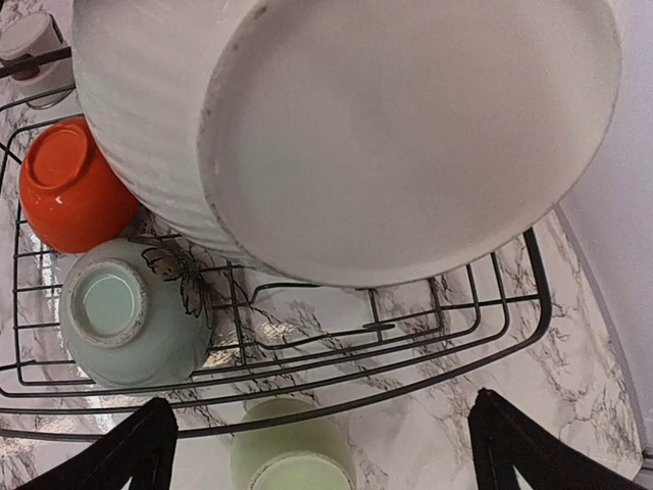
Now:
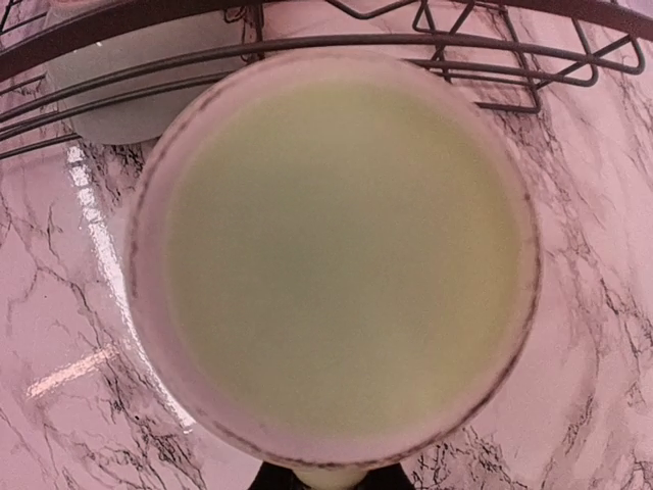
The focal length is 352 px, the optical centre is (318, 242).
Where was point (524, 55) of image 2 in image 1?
[436, 279]
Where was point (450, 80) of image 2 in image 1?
[378, 315]
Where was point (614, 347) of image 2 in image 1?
hidden
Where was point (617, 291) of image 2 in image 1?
hidden
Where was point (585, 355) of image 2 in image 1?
[469, 474]
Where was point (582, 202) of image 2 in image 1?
[467, 381]
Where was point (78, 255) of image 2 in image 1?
hidden
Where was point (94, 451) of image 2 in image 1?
out of view
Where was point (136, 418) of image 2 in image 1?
out of view
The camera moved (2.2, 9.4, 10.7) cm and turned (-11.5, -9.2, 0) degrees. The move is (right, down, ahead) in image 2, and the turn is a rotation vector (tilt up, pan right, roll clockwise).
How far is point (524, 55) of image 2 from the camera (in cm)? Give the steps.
Same point in image 1: (436, 279)
Lens distortion: too large to triangulate
Depth: about 17.7 cm
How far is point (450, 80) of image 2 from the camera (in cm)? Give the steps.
Same point in image 1: (378, 315)
Lens distortion: too large to triangulate
Depth: about 17.3 cm
